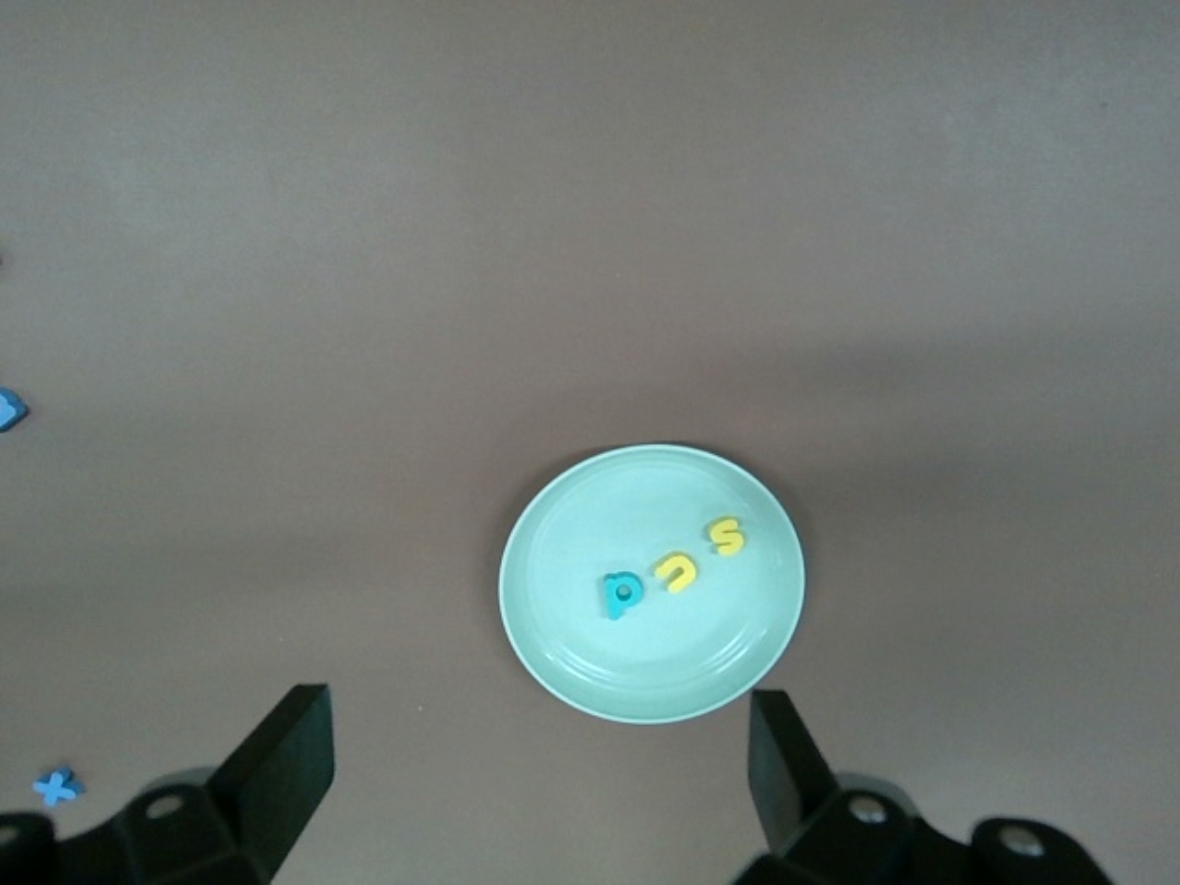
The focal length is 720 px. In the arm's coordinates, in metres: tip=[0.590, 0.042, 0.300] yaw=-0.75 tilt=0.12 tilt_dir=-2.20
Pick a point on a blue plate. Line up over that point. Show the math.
Blue plate: pixel (629, 649)
Where the gripper would land: (565, 429)
Error right in the picture: about 0.041 m
Error up in the picture: about -0.157 m
Picture right, in the arm's axes = (cos(yaw), sin(yaw)) = (cos(-0.75), sin(-0.75)) = (0.732, -0.682)
Picture up, in the arm's axes = (-sin(yaw), cos(yaw)) = (0.682, 0.732)
Move = error right * picture right + error up * picture up = 0.041 * (0.732, -0.682) + (-0.157) * (0.682, 0.732) = (-0.077, -0.143) m
New position = tip + move = (0.590, 0.042) + (-0.077, -0.143) = (0.513, -0.101) m
Length of the move = sqrt((-0.077)^2 + (-0.143)^2) = 0.162 m
Lined up already (within 0.02 m)? 0.162 >= 0.02, so no
